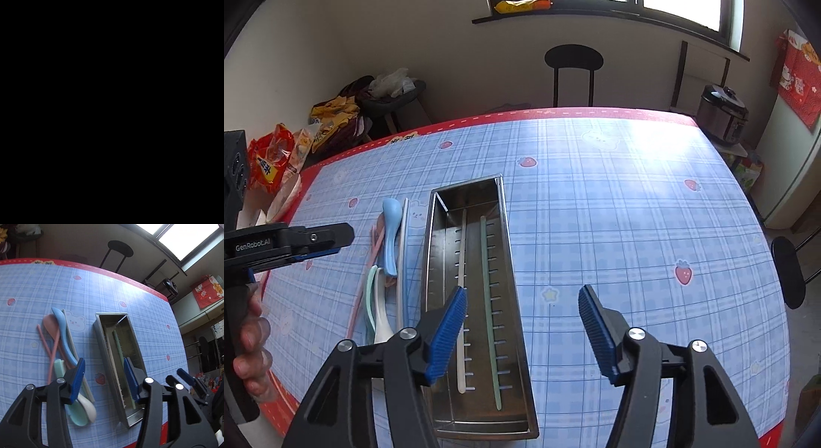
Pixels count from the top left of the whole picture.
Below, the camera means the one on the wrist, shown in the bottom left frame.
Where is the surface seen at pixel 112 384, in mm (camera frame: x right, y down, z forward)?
(3, 108, 220)

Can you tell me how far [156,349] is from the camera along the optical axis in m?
0.36

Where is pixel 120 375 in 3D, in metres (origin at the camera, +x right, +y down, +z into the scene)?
(0.022, 0.100, 0.257)

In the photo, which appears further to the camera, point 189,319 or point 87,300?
point 189,319

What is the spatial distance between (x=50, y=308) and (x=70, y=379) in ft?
0.72

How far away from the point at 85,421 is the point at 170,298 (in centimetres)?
141.3

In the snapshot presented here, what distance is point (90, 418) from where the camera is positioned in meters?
0.16

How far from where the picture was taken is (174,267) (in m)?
1.07

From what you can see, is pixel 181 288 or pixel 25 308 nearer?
pixel 25 308

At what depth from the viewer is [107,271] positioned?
0.40 metres

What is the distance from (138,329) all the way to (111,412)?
0.872 ft

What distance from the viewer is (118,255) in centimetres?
89.5

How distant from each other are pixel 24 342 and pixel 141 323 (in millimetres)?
361

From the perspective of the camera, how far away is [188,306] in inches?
55.89

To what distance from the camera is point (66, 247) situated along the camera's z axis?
692mm

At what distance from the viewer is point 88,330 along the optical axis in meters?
0.26

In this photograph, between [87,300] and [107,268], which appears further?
[107,268]

